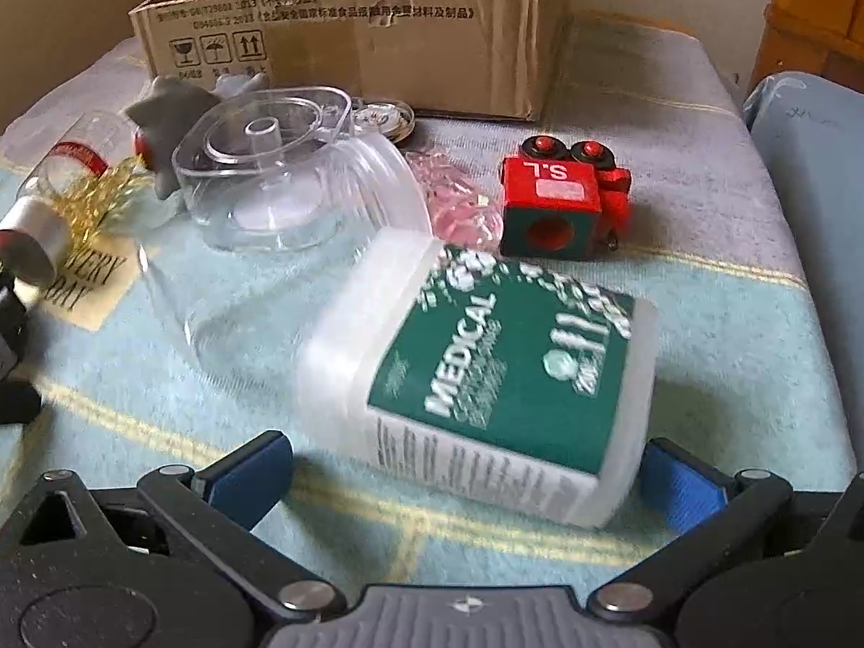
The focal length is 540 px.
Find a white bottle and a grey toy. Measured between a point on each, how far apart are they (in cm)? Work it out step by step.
White bottle: pixel (463, 371), depth ≈ 12.2 cm
Grey toy: pixel (174, 103), depth ≈ 21.0 cm
Gap across the image ≈ 17.5 cm
Depth gap = 21.0 - 12.2 = 8.8 cm
Total distance = √(gap across the image² + depth gap²) = √(17.5² + 8.8²) = 19.6 cm
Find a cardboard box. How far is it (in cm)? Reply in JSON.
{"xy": [427, 18], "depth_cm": 23.5}
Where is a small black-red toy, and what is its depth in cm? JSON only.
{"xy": [564, 198], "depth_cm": 19.1}
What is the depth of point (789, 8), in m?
0.57
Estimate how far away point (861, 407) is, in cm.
29.0
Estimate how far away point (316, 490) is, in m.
0.14
